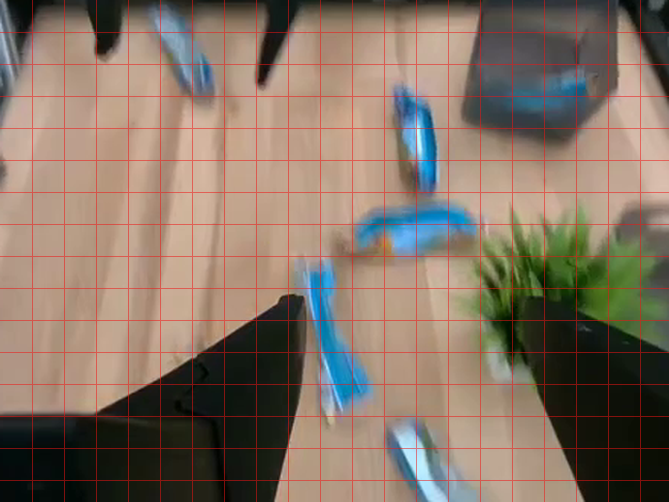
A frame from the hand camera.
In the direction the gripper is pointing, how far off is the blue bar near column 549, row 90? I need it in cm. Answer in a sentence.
To be level with the blue bar near column 549, row 90, the gripper must still advance 40.4cm.
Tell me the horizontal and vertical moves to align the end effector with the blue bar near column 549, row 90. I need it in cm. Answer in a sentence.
To point right at the blue bar near column 549, row 90, I need to shift 16.5cm right and 1.7cm up.
